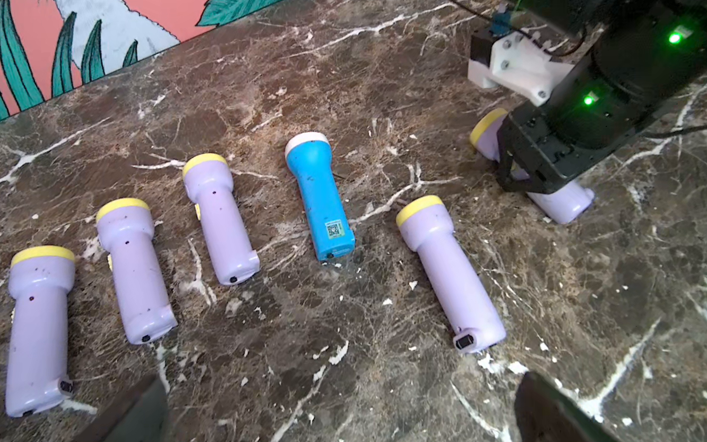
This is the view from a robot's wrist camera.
In camera coordinates, point (593,430) has a depth of 8 cm.
Ranking point (203,423) and point (322,162) by depth, the farther comes out as point (322,162).
Ranking point (169,233) and point (259,120) by depth, the farther comes out as point (259,120).
The distance between the camera and point (412,236) comes out to 32 cm.
